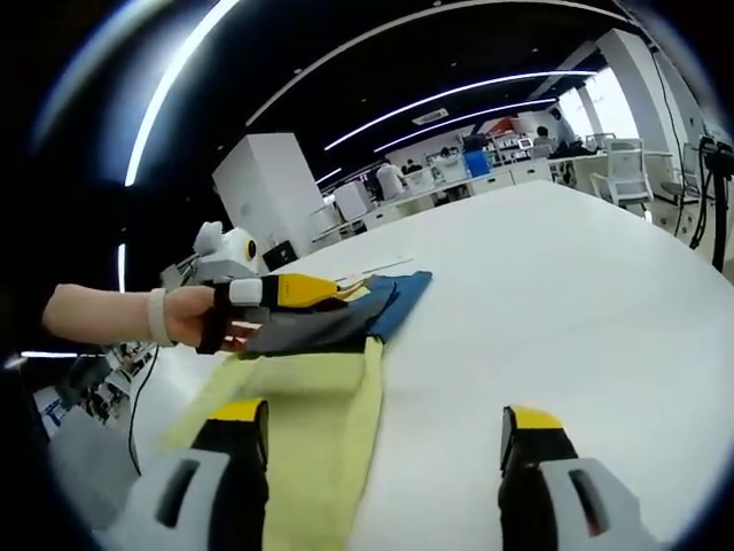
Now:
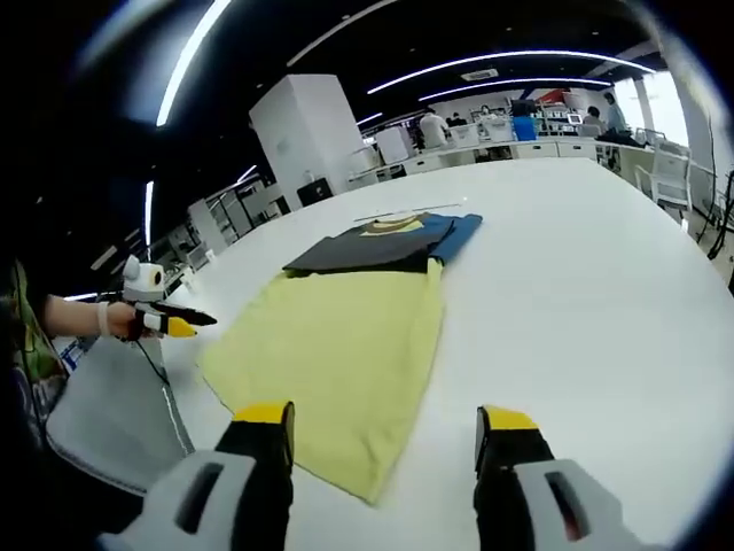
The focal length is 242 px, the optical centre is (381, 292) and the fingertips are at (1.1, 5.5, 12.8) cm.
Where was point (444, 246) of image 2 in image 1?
[384, 319]
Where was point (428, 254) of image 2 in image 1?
[366, 332]
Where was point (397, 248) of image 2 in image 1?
[339, 325]
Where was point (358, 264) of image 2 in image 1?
[302, 345]
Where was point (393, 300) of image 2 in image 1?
[333, 385]
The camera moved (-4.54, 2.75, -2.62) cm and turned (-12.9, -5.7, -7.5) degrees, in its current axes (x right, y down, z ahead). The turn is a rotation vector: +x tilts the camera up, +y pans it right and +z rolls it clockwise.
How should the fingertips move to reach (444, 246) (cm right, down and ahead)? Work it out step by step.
In image 1: (384, 319)
Lens distortion: small
Corrected for the turn = (384, 319) rotated by (12.9, 5.7, 7.5) degrees = (408, 266)
Parallax in x = 408 - 444 = -36 px
Pixels from centre = 408 - 381 = 27 px
Depth = (focal length * move right - pixels from centre * move ahead) / parallax = (242 * (-4.54) - 27 * (-2.62)) / (-36) = (-1098.68 - (-70.74)) / (-36) = -1027.94 / (-36) = 28.6 cm
Right of the camera ~ 7.7 cm
Down from the camera ~ -5.6 cm
From the fingertips = (right, down, depth) - fingertips = (7.7, -5.6, 28.6) - (1.1, 5.5, 12.8) = (6.6, -11.1, 15.8) cm
If I closed now, would that point be between the fingertips? no
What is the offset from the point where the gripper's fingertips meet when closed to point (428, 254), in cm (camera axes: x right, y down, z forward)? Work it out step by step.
In image 1: (366, 332)
Lens distortion: small
Corrected for the turn = (366, 332) rotated by (12.9, 5.7, 7.5) degrees = (389, 277)
Parallax in x = 389 - 428 = -39 px
Pixels from centre = 389 - 381 = 8 px
Depth = (focal length * move right - pixels from centre * move ahead) / parallax = (242 * (-4.54) - 8 * (-2.62)) / (-39) = (-1098.68 - (-20.96)) / (-39) = -1077.72 / (-39) = 27.6 cm
Right of the camera = (x - centre x) * depth / focal length = (428 - 381) * 27.6 / 242 = 5.4 cm
Down from the camera = (y - centre y) * depth / focal length = (254 - 292) * 27.6 / 242 = -4.3 cm
From the fingertips = (right, down, depth) - fingertips = (5.4, -4.3, 27.6) - (1.1, 5.5, 12.8) = (4.3, -9.8, 14.8) cm
If I closed now, would that point be between the fingertips? no
